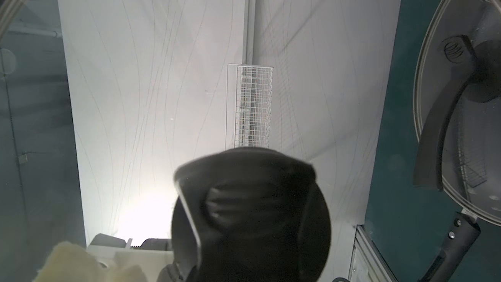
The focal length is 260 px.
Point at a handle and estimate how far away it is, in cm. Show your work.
Pixel: (456, 46)
Edge pixels: (430, 187), (464, 35)
Apparent span = √((464 − 430)² + (187 − 35)²) = 156 px
True span ≈ 15.6 cm
Depth = focal length × true span ÷ apparent span = 260 × 15.6 ÷ 156 = 26.0 cm
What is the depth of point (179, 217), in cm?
8.4
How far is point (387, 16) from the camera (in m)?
0.69
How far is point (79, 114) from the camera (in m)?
0.86
